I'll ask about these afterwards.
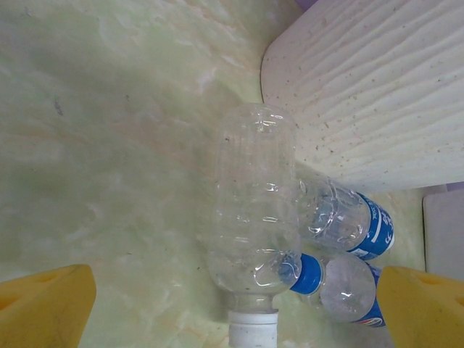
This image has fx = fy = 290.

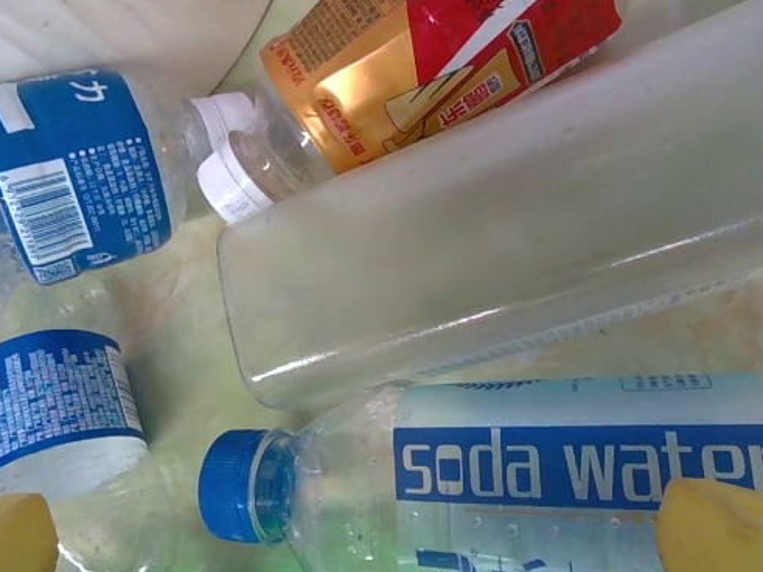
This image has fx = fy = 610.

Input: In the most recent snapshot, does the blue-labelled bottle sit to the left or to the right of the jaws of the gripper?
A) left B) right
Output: A
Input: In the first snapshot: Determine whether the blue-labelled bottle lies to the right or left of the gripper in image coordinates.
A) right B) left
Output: A
